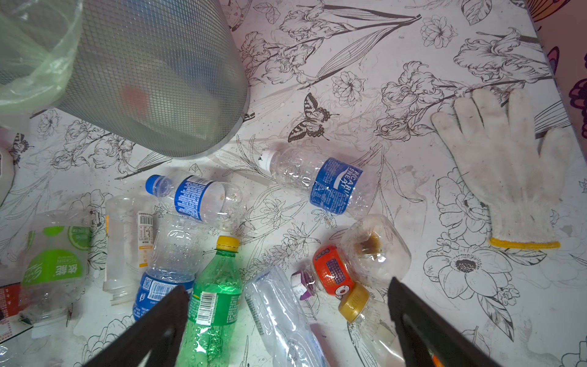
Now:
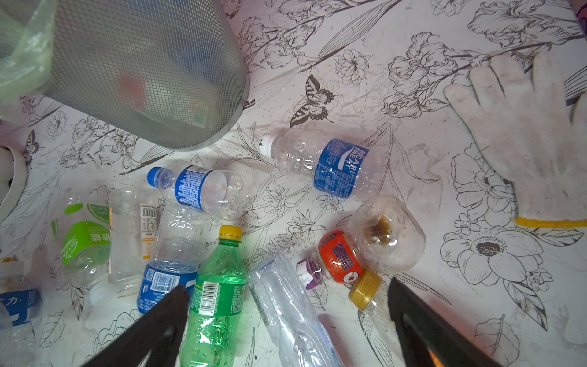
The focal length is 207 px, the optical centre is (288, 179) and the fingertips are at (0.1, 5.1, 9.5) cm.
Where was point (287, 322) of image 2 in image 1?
[281, 332]
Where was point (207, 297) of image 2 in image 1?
[205, 307]
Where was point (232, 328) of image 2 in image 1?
[227, 337]
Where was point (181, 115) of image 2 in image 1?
[182, 126]
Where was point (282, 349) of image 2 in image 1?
[276, 355]
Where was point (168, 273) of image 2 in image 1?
[166, 283]
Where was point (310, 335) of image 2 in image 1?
[302, 344]
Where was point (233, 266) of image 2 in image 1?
[229, 276]
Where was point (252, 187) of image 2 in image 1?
[250, 198]
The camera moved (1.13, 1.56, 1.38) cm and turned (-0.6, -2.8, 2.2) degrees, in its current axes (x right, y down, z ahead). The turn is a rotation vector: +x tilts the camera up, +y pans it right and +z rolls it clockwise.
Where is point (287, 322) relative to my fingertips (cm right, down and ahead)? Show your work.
Match in image 1: (281, 332)
Lens distortion: small
Without the rotation = (281, 332) rotated by (0.6, 2.8, -2.2) degrees = (297, 329)
Parallax in x = 297 - 287 = 10 px
Pixels from centre = 297 - 288 = 9 px
Depth = (focal length * move right - pixels from centre * move ahead) / parallax = (207 * 1.13 - 9 * 1.38) / 10 = (233.91 - 12.42) / 10 = 221.49 / 10 = 22.1 cm
Right of the camera ≈ 0.0 cm
Down from the camera ≈ 14.2 cm
Offset = (right, down, depth) - fingertips = (0.0, 14.2, 22.1) - (0.1, 5.1, 9.5) = (-0.1, 9.1, 12.6) cm
Would closing now pinch that exact spot? no
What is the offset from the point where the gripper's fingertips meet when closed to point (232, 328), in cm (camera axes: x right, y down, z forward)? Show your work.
Match in image 1: (227, 337)
Lens distortion: small
Without the rotation = (227, 337) rotated by (0.6, 2.8, -2.2) degrees = (244, 334)
Parallax in x = 244 - 232 = 12 px
Pixels from centre = 244 - 288 = -44 px
Depth = (focal length * move right - pixels from centre * move ahead) / parallax = (207 * 1.13 - (-44) * 1.38) / 12 = (233.91 - (-60.72)) / 12 = 294.63 / 12 = 24.6 cm
Right of the camera ≈ -6.7 cm
Down from the camera ≈ 16.5 cm
Offset = (right, down, depth) - fingertips = (-6.7, 16.5, 24.6) - (0.1, 5.1, 9.5) = (-6.8, 11.4, 15.1) cm
Would closing now pinch that exact spot? no
